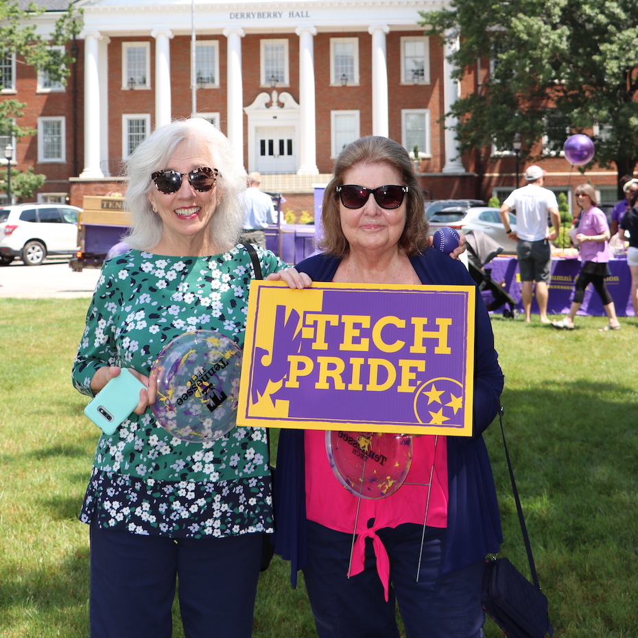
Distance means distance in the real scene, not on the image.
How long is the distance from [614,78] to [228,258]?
33492 mm

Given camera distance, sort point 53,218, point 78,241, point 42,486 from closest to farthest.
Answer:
1. point 42,486
2. point 78,241
3. point 53,218

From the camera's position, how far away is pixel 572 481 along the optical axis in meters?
5.18

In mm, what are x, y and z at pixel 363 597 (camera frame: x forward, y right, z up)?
(2516, 144, -889)

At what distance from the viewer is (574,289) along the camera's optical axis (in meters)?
11.9

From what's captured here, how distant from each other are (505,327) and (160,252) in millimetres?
9083

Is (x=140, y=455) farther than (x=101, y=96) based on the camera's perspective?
No

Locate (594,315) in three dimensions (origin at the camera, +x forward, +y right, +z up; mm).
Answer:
(12383, 4330, 49)

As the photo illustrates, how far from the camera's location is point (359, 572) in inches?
96.8

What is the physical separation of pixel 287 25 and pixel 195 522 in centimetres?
4608

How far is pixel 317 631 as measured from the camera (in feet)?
8.50

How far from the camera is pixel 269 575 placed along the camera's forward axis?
163 inches

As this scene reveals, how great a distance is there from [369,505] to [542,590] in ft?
6.03

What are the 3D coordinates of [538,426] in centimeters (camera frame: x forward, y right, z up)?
(638, 177, -87)

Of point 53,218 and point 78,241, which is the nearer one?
point 78,241

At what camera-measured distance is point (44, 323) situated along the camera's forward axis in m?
12.0

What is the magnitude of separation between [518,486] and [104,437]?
3.37m

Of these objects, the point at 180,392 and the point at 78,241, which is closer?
the point at 180,392

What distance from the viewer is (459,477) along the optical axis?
7.98 feet

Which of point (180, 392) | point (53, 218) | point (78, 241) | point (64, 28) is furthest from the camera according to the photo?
point (64, 28)

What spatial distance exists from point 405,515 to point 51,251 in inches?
1001

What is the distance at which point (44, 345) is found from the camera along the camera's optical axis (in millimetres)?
10320

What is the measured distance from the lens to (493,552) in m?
2.48
